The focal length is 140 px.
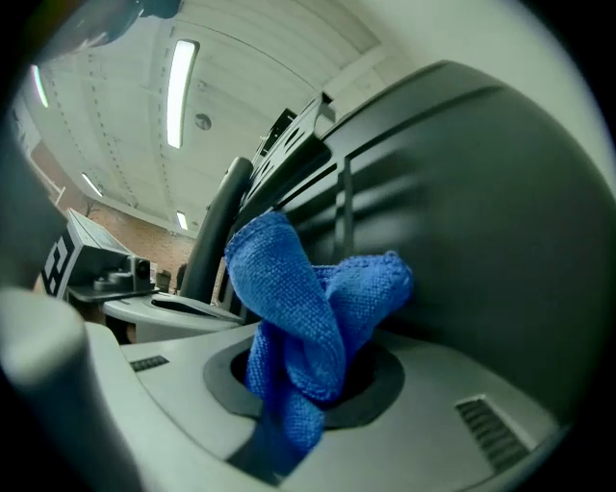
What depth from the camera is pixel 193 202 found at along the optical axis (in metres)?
2.359

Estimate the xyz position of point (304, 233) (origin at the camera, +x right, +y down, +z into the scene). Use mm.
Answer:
(-5, -18, 214)

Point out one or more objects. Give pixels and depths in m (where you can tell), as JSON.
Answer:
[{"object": "cloth", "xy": [309, 297], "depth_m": 0.056}, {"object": "dark panel", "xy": [481, 241]}]

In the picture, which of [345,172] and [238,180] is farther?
[238,180]

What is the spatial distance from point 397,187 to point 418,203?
29mm

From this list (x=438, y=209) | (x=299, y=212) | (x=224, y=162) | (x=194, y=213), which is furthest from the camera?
(x=194, y=213)

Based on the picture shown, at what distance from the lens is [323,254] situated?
167 millimetres

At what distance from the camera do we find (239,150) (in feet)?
5.043

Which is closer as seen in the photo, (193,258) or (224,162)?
(193,258)

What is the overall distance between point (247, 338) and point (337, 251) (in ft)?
0.377

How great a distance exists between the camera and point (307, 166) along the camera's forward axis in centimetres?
11.8

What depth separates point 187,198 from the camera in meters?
2.248

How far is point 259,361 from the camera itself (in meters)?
0.053

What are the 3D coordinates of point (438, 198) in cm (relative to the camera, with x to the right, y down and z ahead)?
(10.3, -3.7, 9.0)

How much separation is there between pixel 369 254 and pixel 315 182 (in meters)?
0.176

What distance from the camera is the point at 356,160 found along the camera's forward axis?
0.181 meters

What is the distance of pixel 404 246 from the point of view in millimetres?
102

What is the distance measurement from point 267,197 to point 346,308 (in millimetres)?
149
